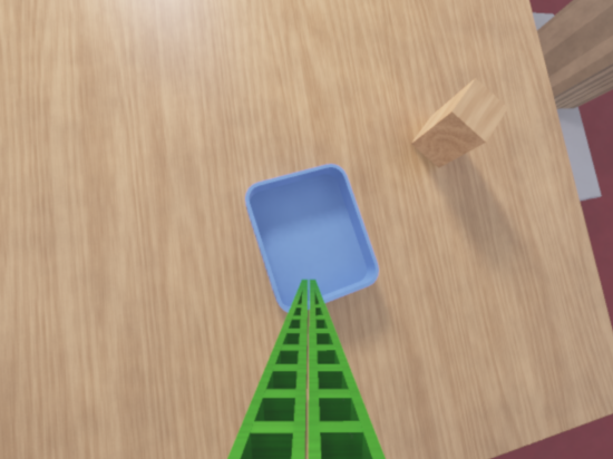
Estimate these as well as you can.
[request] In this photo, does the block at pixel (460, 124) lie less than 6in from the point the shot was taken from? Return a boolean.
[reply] False
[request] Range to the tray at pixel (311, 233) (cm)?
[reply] 23.7cm
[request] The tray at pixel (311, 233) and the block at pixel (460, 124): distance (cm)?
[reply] 15.2cm
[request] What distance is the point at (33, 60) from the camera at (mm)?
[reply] 217mm
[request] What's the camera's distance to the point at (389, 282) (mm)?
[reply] 247mm
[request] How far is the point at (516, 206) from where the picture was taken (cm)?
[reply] 28.7cm
